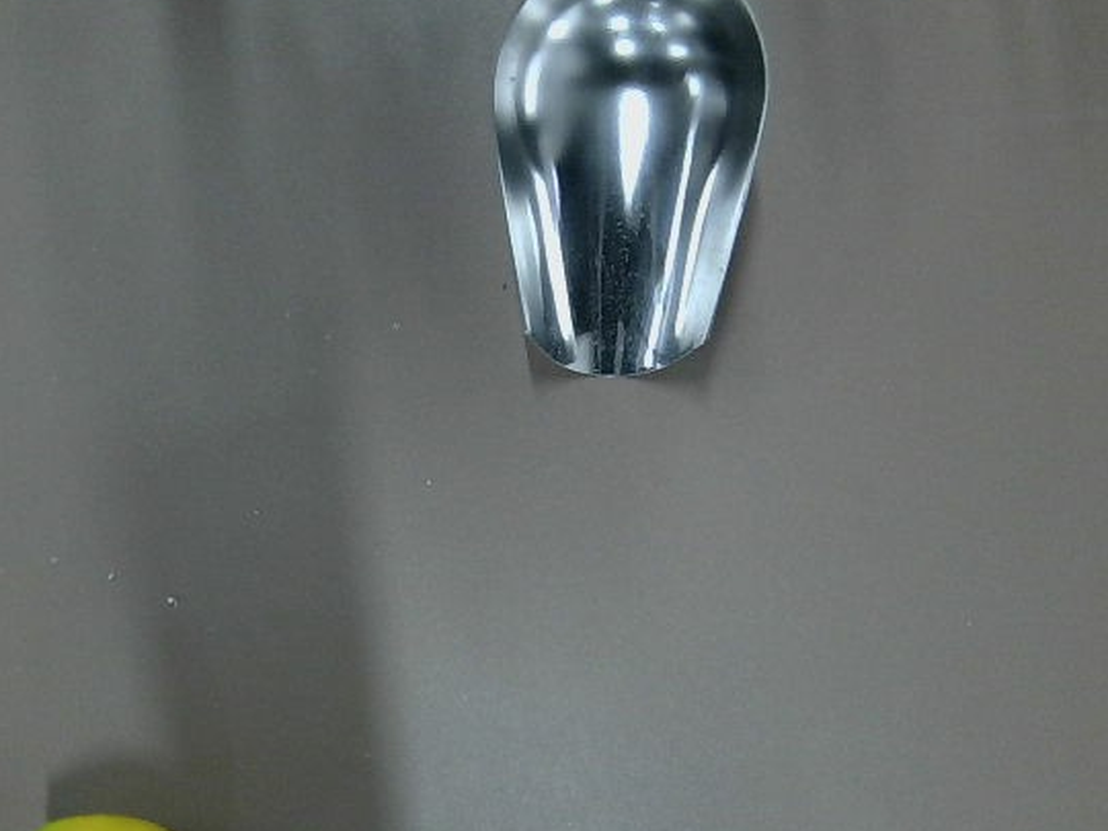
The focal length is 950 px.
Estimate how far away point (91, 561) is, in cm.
38.5
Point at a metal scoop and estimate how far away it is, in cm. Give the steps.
Location: (630, 87)
Edges: (503, 180), (749, 180)
Size in the image = 749 - 503 = 246 px
Real size ≈ 9.1 cm
Depth = focal length · real size / size in the image = 950 · 9.1 / 246 = 35.1 cm
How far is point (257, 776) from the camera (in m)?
0.385
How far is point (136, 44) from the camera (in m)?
0.378
